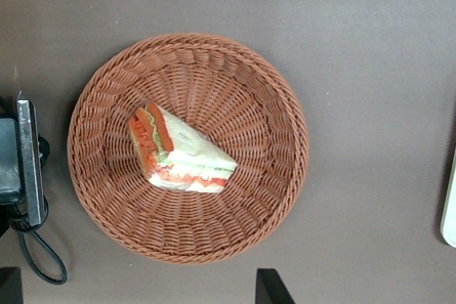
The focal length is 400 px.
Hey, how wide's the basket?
11 inches.
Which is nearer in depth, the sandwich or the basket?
The sandwich.
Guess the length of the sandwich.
6 inches.
